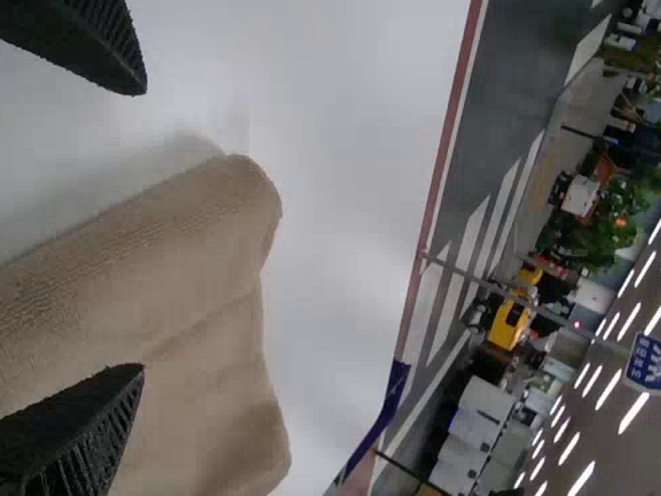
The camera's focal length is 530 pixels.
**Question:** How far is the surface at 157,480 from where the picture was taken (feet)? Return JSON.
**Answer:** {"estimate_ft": 1.3}

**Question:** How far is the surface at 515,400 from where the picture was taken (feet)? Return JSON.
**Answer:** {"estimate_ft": 27.7}

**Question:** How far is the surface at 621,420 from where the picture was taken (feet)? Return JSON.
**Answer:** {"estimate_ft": 22.7}

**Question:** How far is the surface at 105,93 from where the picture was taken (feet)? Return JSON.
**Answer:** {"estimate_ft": 0.8}

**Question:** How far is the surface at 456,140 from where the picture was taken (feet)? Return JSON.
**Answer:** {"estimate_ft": 11.6}

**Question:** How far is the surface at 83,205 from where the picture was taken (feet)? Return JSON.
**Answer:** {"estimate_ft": 0.9}

